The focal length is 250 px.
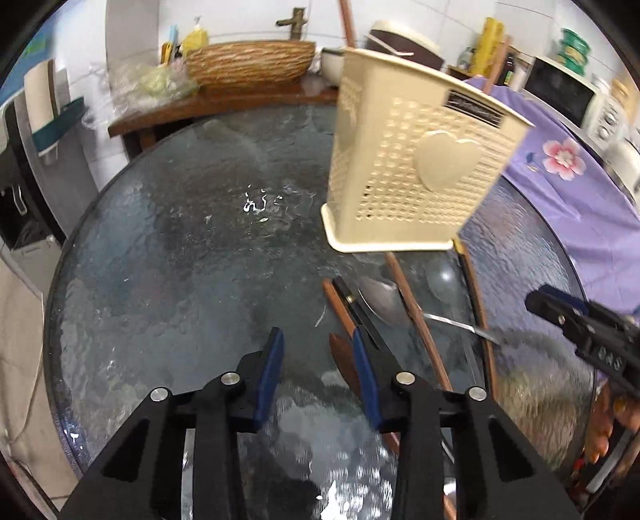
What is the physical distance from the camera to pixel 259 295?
17.6 centimetres

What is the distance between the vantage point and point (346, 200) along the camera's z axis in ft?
0.55

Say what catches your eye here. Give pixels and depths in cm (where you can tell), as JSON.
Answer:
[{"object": "round glass table", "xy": [180, 260]}, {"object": "wooden side table", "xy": [224, 104], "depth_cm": 45.9}, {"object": "black chopstick", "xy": [358, 308], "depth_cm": 17.4}, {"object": "clear plastic spoon", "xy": [442, 280]}, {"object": "purple floral cloth", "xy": [568, 168]}, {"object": "woven basket", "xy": [250, 60]}]

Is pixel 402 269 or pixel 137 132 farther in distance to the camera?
pixel 137 132

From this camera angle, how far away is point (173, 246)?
0.19 metres

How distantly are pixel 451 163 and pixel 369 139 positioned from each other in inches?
2.50

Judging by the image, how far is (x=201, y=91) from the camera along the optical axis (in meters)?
0.49

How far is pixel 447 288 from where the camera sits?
20.2 centimetres

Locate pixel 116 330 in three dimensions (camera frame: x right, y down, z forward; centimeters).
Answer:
(-15.9, 4.8, 13.8)

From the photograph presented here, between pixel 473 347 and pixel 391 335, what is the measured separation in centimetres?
7.8

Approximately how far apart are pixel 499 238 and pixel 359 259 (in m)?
0.22

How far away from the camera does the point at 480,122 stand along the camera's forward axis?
0.362 ft

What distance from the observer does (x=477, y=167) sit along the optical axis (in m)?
0.14

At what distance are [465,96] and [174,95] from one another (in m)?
0.68

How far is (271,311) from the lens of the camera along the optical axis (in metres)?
0.17

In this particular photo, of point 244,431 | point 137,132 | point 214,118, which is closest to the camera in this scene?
point 244,431

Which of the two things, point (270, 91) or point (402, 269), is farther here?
point (270, 91)

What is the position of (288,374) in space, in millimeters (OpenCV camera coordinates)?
(-20, 67, 146)
